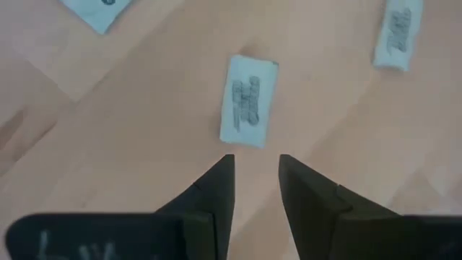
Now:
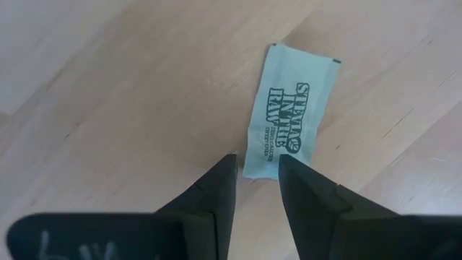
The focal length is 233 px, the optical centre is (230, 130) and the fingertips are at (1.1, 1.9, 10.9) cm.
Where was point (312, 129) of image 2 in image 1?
[265, 109]
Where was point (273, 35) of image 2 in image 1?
[232, 49]
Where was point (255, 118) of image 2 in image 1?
[225, 102]
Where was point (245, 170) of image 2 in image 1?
[221, 136]
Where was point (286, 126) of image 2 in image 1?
[246, 106]
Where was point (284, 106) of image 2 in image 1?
[244, 94]
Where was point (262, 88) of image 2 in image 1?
[228, 84]
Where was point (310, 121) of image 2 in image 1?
[263, 102]
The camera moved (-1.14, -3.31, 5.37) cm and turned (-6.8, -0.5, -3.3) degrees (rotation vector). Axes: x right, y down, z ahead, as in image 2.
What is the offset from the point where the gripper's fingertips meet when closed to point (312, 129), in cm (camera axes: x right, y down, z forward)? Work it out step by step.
Match in image 1: (265, 109)
Lens distortion: small
Without the rotation = (265, 109) rotated by (6.8, 0.5, 3.3) degrees = (270, 83)
Shift in y = 83 − 129 = -46 px
Pixels from centre = 83 − 130 = -47 px
Depth = (focal length × move down − pixels from centre × move ahead) ÷ shift = (233 × (-3.31) − (-47) × 5.37) ÷ (-46) = (-771.23 − (-252.39)) ÷ (-46) = -518.84 ÷ (-46) = 11.3 cm
Right of the camera = (x − centre x) × depth ÷ focal length = (312 − 230) × 11.3 ÷ 233 = 4.0 cm
Down from the camera = (y − centre y) × depth ÷ focal length = (129 − 130) × 11.3 ÷ 233 = 0.0 cm
From the fingertips = (right, down, depth) − fingertips = (4.0, 0.0, 11.3) − (1.1, 1.9, 10.9) = (2.9, -1.9, 0.4) cm
Between the fingers? maybe
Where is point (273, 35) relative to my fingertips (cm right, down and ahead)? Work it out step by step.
Match in image 1: (232, 49)
Lens distortion: small
Without the rotation = (232, 49) rotated by (6.8, 0.5, 3.3) degrees = (240, 17)
Shift in x = 240 − 273 = -33 px
Pixels from centre = 240 − 230 = 10 px
Depth = (focal length × move right − pixels from centre × move ahead) ÷ shift = (233 × (-1.14) − 10 × 5.37) ÷ (-33) = (-265.62 − 53.7) ÷ (-33) = -319.32 ÷ (-33) = 9.7 cm
Right of the camera = (x − centre x) × depth ÷ focal length = (273 − 230) × 9.7 ÷ 233 = 1.8 cm
Down from the camera = (y − centre y) × depth ÷ focal length = (35 − 130) × 9.7 ÷ 233 = -4.0 cm
From the fingertips = (right, down, depth) − fingertips = (1.8, -4.0, 9.7) − (1.1, 1.9, 10.9) = (0.7, -5.9, -1.2) cm
Between the fingers? no
